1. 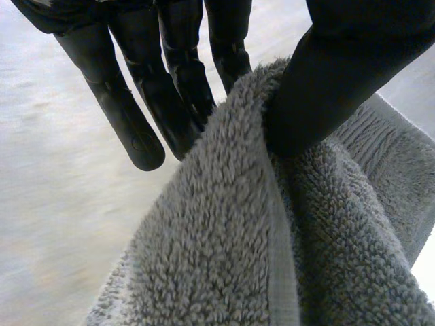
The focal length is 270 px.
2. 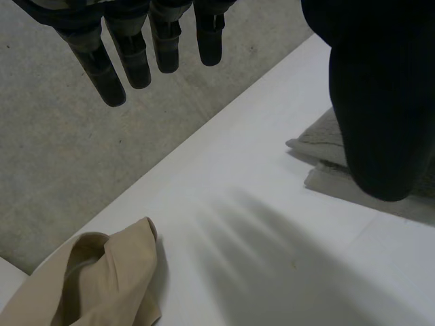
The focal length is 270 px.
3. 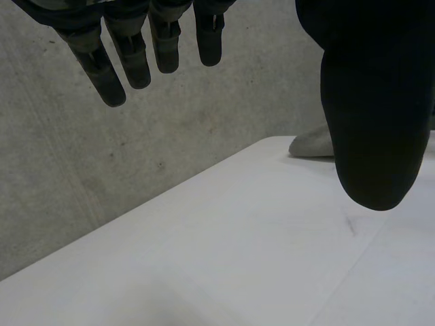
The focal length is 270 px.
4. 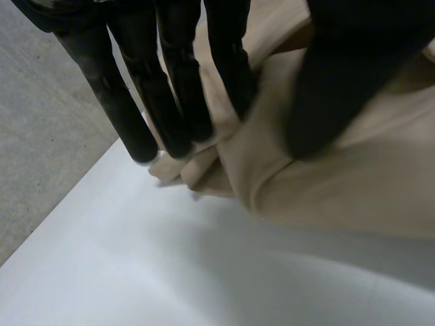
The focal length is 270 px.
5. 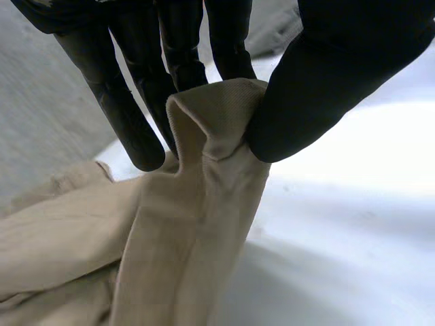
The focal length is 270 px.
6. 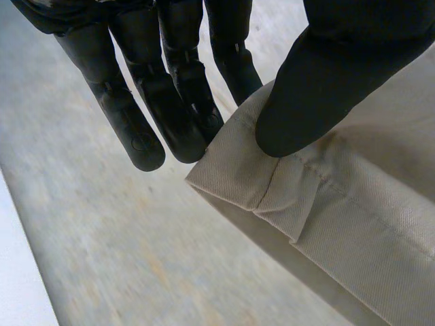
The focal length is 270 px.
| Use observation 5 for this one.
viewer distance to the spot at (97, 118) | 794 mm. |
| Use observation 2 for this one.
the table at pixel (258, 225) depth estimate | 270 mm. |
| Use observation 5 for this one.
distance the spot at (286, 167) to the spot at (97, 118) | 665 mm. |
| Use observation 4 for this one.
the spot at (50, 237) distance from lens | 406 mm. |
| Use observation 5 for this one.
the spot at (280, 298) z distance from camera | 199 mm. |
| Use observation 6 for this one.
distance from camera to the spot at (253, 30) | 702 mm. |
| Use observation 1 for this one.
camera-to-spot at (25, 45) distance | 638 mm. |
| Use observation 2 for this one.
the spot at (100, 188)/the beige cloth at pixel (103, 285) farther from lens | The spot at (100, 188). |
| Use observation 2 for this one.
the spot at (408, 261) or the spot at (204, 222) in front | The spot at (408, 261). |
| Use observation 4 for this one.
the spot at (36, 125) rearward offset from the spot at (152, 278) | 285 mm. |
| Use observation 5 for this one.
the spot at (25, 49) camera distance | 667 mm. |
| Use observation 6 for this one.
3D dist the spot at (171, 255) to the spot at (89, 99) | 468 mm. |
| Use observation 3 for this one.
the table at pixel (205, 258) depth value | 407 mm. |
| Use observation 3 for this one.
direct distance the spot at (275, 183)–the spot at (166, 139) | 338 mm. |
